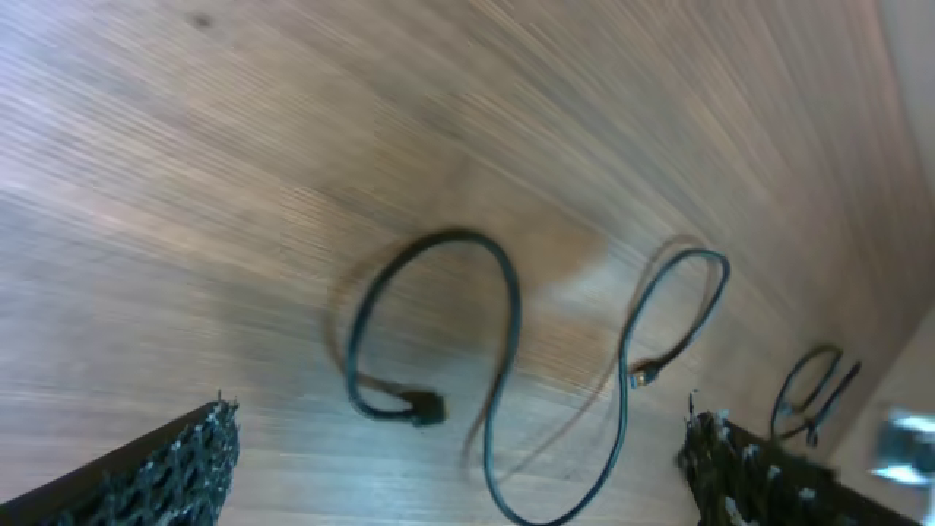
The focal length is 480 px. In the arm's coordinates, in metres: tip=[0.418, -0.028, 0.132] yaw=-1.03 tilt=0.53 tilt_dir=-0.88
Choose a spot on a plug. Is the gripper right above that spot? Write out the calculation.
Plug: at (427, 411)
Going straight down, the gripper lands at: (303, 231)
Error right in the picture ~ 0.059 m
Error up in the picture ~ -0.127 m
Picture right, in the arm's axes = (cos(yaw), sin(yaw)) = (cos(-1.03), sin(-1.03)) = (0.515, -0.857)
Picture up, in the arm's axes = (-sin(yaw), cos(yaw)) = (0.857, 0.515)
Move = error right * picture right + error up * picture up = 0.059 * (0.515, -0.857) + (-0.127) * (0.857, 0.515) = (-0.078, -0.116) m
New position = tip + move = (0.418, -0.028) + (-0.078, -0.116) = (0.340, -0.144) m
Distance to move = sqrt((-0.078)**2 + (-0.116)**2) = 0.140 m
Lined up (within 0.02 m)? 0.140 >= 0.02, so no
